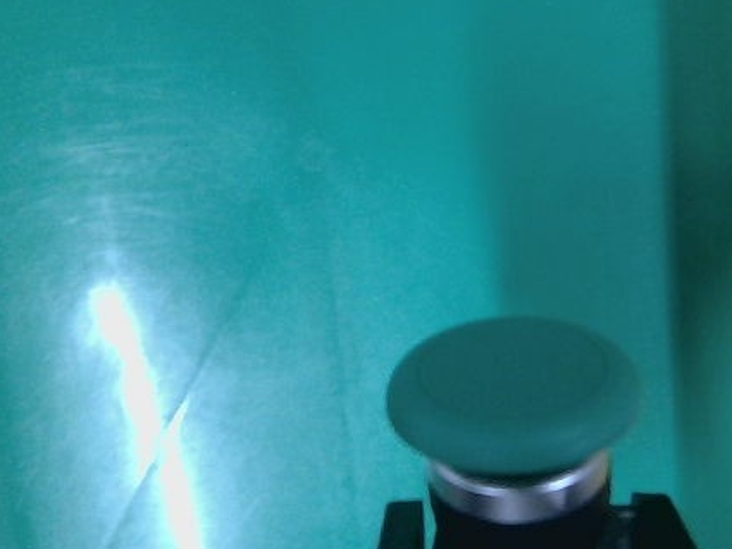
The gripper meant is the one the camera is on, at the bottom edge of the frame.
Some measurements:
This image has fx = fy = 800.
In the plane perpendicular to the gripper's axis, the tool must move to align with the green button near x=515, y=394 by 0 centimetres to the left and 4 centimetres up.
